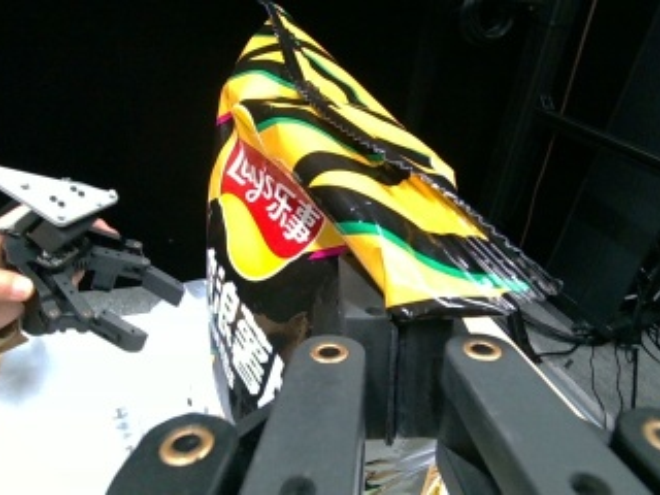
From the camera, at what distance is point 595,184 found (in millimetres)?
1343

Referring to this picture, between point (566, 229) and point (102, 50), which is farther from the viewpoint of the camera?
point (566, 229)

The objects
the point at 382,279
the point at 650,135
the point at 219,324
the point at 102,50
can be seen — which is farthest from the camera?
the point at 650,135

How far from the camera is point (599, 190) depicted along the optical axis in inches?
53.01

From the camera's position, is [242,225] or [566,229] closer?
[242,225]

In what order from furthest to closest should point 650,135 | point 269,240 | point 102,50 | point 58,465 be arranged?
1. point 650,135
2. point 102,50
3. point 58,465
4. point 269,240

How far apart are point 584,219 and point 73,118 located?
1.442m

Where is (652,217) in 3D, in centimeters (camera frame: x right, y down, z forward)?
(95.7, -8.9, 129.5)

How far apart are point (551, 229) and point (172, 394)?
4.382ft

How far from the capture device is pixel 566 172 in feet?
4.354

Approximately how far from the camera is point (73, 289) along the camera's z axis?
1.159 feet

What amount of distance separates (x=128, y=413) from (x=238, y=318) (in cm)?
35.5

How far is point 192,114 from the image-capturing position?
103.4 centimetres

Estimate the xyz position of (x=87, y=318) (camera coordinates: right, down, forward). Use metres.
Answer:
(-0.182, 0.053, 0.340)

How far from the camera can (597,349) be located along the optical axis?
1535 mm

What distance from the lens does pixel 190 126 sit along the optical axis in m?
1.047

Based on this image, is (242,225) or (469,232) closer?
(469,232)

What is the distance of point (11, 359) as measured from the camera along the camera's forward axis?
1.499ft

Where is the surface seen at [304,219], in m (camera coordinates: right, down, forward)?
(-0.006, -0.006, 0.104)

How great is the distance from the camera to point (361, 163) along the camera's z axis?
96 millimetres

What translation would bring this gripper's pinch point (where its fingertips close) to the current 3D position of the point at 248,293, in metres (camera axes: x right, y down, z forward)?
(-0.034, 0.006, 0.011)

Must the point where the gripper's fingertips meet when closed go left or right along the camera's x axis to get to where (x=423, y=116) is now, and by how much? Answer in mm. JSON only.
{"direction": "right", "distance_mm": 266}

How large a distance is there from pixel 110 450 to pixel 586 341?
1.571 m

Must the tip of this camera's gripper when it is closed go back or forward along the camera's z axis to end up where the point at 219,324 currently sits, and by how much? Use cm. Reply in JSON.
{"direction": "forward", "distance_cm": 2.9}

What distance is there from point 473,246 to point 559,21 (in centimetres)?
135.3

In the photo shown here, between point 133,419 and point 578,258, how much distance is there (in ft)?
4.821

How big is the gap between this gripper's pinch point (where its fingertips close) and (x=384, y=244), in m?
0.030
